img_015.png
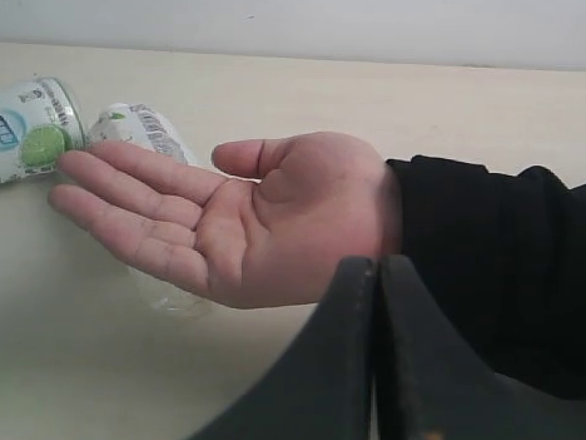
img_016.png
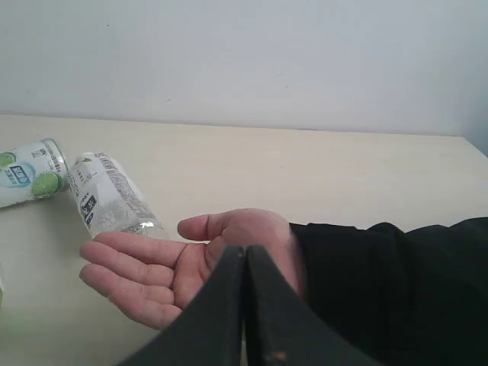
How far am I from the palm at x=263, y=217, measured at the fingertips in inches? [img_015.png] 6 in.
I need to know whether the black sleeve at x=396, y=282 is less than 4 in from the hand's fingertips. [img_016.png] No.
